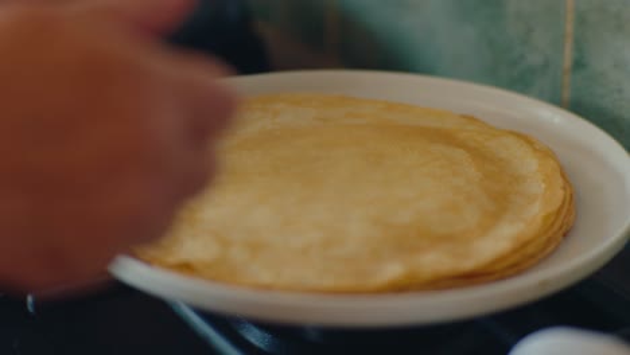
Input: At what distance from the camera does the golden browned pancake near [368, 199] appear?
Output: 58.4 cm
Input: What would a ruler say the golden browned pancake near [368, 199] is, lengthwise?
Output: 19.5 cm
